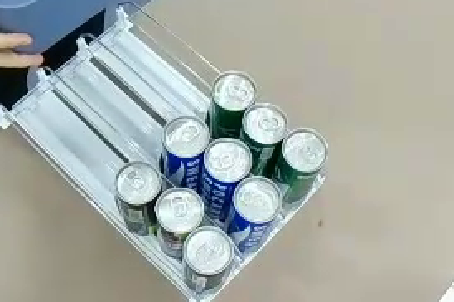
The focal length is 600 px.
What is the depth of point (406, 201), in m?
0.762
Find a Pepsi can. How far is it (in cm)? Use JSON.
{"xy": [255, 201], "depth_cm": 61.2}
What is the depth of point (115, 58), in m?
0.841
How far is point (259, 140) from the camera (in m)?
0.640
